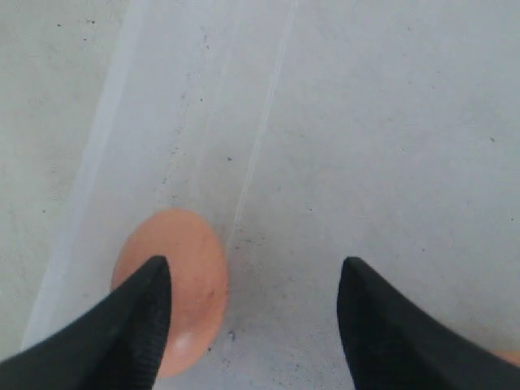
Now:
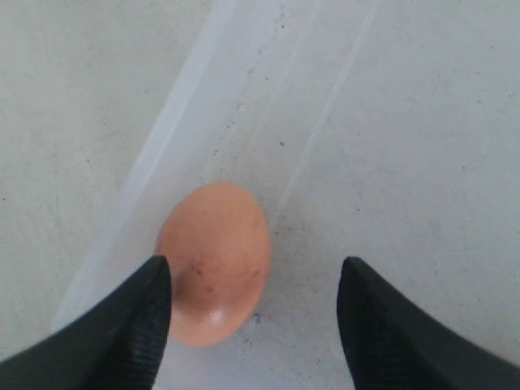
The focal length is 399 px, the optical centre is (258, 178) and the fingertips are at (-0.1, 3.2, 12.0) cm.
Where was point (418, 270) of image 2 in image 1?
[381, 258]
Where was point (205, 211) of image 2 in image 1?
[162, 236]
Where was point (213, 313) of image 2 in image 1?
[175, 339]
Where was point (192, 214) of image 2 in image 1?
[148, 241]
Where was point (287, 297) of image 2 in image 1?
[257, 308]
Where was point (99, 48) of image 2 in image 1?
[38, 99]
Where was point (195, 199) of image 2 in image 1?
[150, 227]
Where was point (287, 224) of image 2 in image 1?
[245, 236]
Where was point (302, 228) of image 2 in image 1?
[261, 238]
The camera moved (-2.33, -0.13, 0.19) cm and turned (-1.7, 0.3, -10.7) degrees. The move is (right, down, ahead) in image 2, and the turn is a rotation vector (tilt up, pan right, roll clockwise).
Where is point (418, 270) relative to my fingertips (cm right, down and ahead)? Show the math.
Same point in image 1: (381, 258)
Lens distortion: small
Without the rotation = (381, 258) rotated by (1.7, -0.3, 10.7) degrees = (362, 267)
Disparity in x = 362 - 418 = -56 px
Pixels from centre = 362 - 258 = 104 px
Depth = (focal length × move right - pixels from centre × move ahead) / disparity = (399 × (-2.33) - 104 × 0.19) / (-56) = (-929.67 - 19.76) / (-56) = -949.43 / (-56) = 17.0 cm
Right of the camera = (x - centre x) × depth / focal length = (418 - 258) × 17.0 / 399 = 6.8 cm
Down from the camera = (y - centre y) × depth / focal length = (270 - 178) × 17.0 / 399 = 3.9 cm
From the fingertips = (right, down, depth) - fingertips = (6.8, 3.9, 17.0) - (-0.1, 3.2, 12.0) = (6.9, 0.7, 5.0) cm
Is that point where the fingertips would close? no
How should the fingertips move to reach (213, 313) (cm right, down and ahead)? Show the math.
Same point in image 1: (175, 339)
Lens distortion: small
Without the rotation = (175, 339) rotated by (1.7, -0.3, 10.7) degrees = (147, 308)
Disparity in x = 147 - 213 = -66 px
Pixels from centre = 147 - 258 = -111 px
Depth = (focal length × move right - pixels from centre × move ahead) / disparity = (399 × (-2.33) - (-111) × 0.19) / (-66) = (-929.67 - (-21.09)) / (-66) = -908.58 / (-66) = 13.8 cm
Right of the camera = (x - centre x) × depth / focal length = (213 - 258) × 13.8 / 399 = -1.6 cm
Down from the camera = (y - centre y) × depth / focal length = (313 - 178) × 13.8 / 399 = 4.7 cm
From the fingertips = (right, down, depth) - fingertips = (-1.6, 4.7, 13.8) - (-0.1, 3.2, 12.0) = (-1.5, 1.5, 1.8) cm
Is that point where the fingertips would close? no
